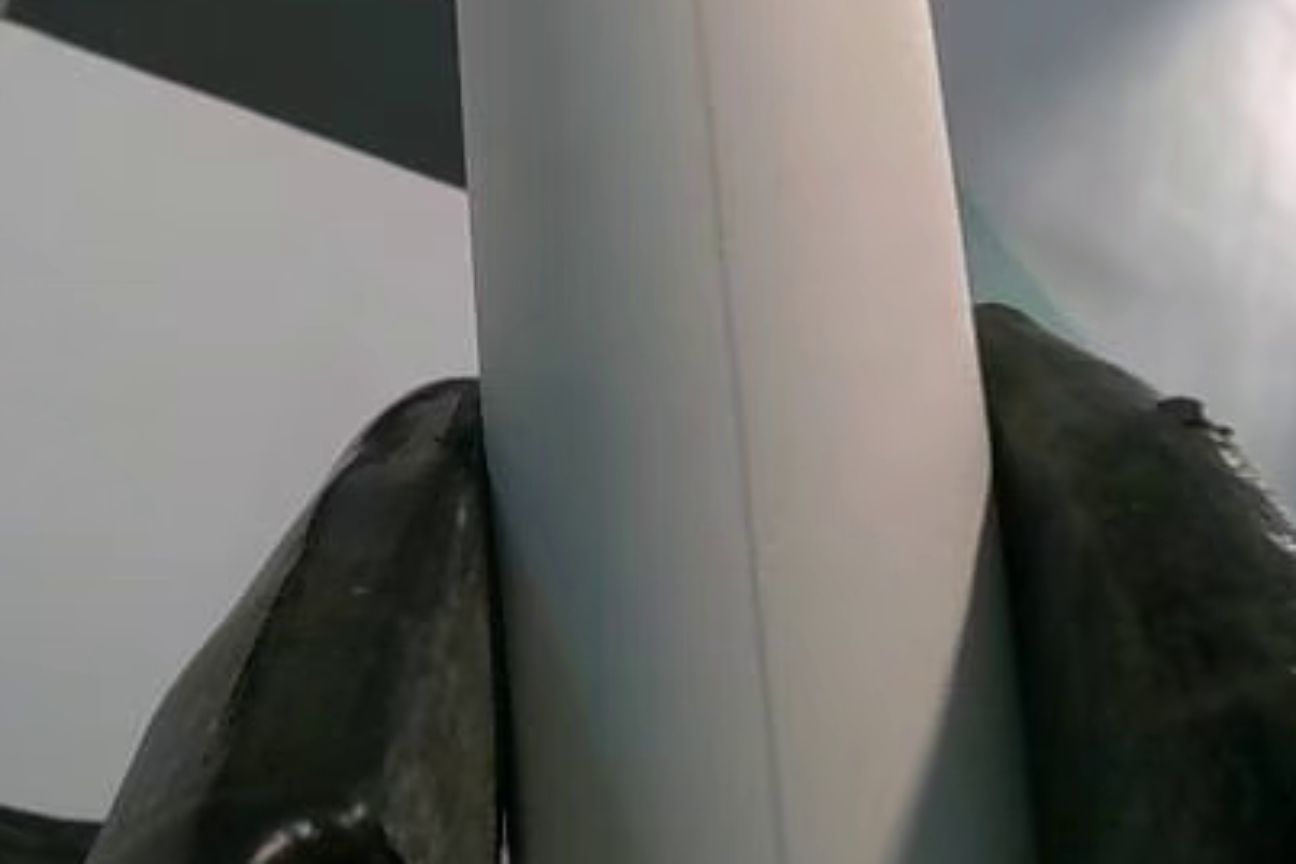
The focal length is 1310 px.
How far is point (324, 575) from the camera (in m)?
0.068
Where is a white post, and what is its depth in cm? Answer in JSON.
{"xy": [772, 839], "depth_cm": 6.7}
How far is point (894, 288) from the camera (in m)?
0.077
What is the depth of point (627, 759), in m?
0.071
